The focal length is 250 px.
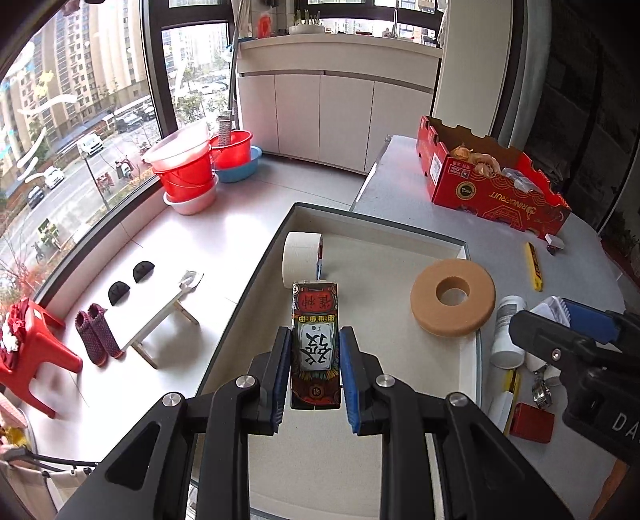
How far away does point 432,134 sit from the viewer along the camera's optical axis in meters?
0.346

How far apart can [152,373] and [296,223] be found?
775mm

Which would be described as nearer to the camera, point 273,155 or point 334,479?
point 334,479

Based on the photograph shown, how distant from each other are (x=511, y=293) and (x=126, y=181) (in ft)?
5.232

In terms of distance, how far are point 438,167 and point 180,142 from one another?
1.060 metres

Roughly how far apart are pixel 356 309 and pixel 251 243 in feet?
2.917

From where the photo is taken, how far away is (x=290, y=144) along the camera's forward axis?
1370mm

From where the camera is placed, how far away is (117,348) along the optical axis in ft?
2.186

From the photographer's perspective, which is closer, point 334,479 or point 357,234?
point 334,479

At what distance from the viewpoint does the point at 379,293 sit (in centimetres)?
23.7

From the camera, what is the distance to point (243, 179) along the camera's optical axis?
136.9 cm

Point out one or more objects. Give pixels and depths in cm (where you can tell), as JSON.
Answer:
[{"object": "red box", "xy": [532, 421]}, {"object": "small printed card box", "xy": [314, 340], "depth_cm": 11.7}, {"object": "watch", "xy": [539, 392]}, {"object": "shallow white tray", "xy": [457, 245], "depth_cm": 24.8}]

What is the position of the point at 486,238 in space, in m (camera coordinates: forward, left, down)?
(0.305, -0.262, -0.053)

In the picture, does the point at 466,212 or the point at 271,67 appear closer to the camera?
the point at 466,212

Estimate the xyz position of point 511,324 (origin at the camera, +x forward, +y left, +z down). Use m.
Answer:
(0.095, -0.102, 0.026)

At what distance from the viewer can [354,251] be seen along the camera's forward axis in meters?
0.270

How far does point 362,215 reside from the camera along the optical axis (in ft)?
0.862

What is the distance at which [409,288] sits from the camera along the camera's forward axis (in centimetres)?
24.1
